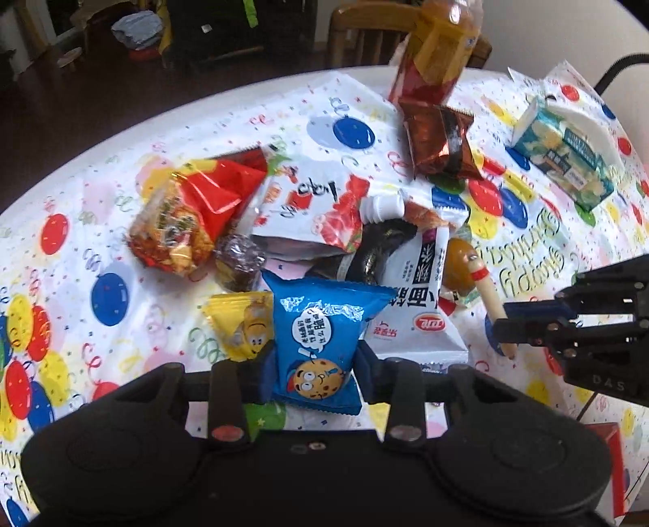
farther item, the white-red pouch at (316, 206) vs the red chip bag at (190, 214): The white-red pouch
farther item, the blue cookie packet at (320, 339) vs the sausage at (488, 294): The sausage
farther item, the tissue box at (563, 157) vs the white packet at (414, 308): The tissue box
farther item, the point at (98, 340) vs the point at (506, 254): The point at (506, 254)
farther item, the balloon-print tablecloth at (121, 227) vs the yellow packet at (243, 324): The balloon-print tablecloth
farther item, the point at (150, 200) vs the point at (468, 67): The point at (468, 67)
